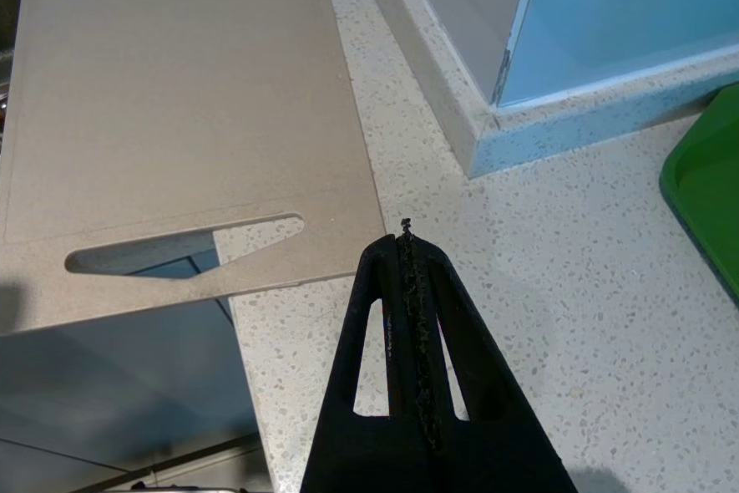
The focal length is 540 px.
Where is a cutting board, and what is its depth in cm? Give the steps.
Location: (184, 127)
Endpoints: (2, 152), (366, 152)
Size in pixels = 366 - 2 = 364 px
Physical size ≈ 25.1 cm
Depth = focal length × physical size / size in pixels = 540 × 25.1 / 364 = 37.2 cm
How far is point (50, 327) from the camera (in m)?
0.32
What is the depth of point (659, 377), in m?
0.29
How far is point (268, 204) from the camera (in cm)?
34.4
